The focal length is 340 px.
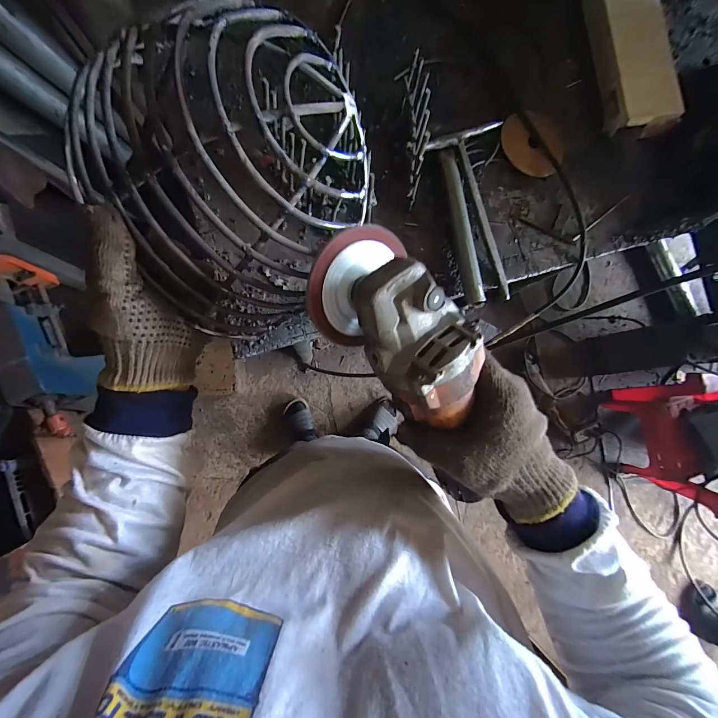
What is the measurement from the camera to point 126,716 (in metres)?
0.146

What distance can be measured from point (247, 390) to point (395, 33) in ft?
3.575

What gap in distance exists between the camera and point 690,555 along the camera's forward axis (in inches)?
54.22

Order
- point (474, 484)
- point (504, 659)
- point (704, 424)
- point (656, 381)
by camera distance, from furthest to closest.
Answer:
point (656, 381) > point (704, 424) > point (474, 484) > point (504, 659)

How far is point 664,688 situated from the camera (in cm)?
22.9

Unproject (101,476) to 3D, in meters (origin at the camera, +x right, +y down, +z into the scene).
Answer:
(-0.201, 0.091, 0.265)

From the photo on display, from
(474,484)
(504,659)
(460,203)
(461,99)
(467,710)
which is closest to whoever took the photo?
(467,710)

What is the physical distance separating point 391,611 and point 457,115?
565mm

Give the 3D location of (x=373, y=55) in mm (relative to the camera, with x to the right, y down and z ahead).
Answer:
(20, -403, 452)

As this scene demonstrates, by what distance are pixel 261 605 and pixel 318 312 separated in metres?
0.201

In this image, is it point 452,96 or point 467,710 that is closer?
point 467,710

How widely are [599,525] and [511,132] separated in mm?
473

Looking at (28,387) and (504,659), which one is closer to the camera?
(504,659)

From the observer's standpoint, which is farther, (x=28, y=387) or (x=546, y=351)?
(x=546, y=351)

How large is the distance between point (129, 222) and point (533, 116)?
51.8 centimetres

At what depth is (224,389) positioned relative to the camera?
44.71 inches

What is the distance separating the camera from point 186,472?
1194 millimetres

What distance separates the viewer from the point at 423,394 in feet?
0.734

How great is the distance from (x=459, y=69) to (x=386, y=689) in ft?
2.130

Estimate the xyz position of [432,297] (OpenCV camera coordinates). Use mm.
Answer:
(47, -39, 218)

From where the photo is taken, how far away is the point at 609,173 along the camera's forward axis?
0.467m

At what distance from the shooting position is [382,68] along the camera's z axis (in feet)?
1.479

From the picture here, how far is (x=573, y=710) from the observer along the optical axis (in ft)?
0.585
